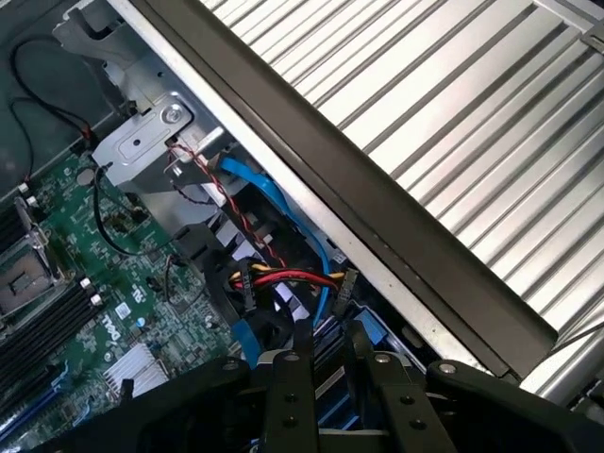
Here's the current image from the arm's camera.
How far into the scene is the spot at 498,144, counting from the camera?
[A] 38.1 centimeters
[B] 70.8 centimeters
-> A
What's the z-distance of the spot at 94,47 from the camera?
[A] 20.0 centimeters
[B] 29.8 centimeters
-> B
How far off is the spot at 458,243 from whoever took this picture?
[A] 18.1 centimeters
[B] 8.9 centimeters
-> A
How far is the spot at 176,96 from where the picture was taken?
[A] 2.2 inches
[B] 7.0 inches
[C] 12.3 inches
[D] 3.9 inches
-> C
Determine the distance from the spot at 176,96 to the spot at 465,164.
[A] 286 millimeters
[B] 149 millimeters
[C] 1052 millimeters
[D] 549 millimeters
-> A
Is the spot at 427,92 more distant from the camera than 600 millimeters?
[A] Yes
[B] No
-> B
